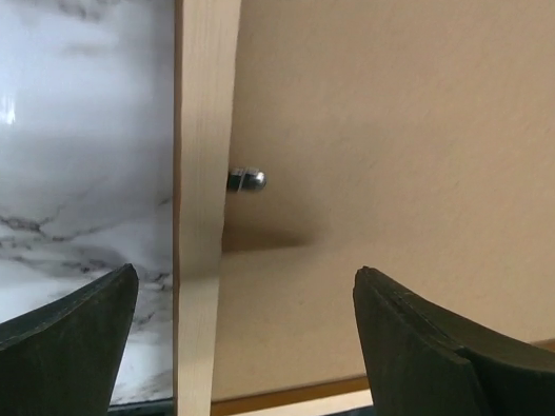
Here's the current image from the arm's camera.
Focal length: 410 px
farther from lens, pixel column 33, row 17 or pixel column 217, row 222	pixel column 217, row 222
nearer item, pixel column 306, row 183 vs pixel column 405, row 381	pixel column 405, row 381
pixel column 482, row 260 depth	209 millimetres
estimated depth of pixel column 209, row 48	115 millimetres
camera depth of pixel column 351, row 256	182 millimetres
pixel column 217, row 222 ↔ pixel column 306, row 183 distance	39 millimetres
